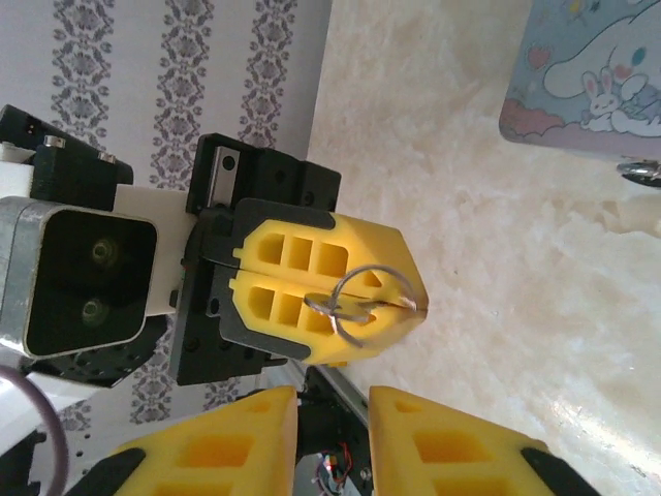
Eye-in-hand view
So how far away from us is the point at (166, 213) in this picture?
A) 0.095 metres
B) 0.161 metres
C) 0.056 metres
Answer:
B
Does the point at (232, 220) or the point at (390, 329) sit farther from the camera?
A) the point at (232, 220)
B) the point at (390, 329)
Answer:
A
Check whether the distance from the camera to the light-blue cartoon tin located at (599, 72) is below 0.4 metres.
A) No
B) Yes
Answer:
B
Estimate how far from the lens the point at (642, 64) is.
A) 1.986 metres
B) 0.192 metres
C) 0.911 metres
D) 0.418 metres
Answer:
B
how far away is the point at (378, 242) from the camera in this shot
A) 0.130 metres
B) 0.083 metres
Answer:
A
Range to the point at (651, 338)?
A) 0.245 metres
B) 0.127 metres
Answer:
A
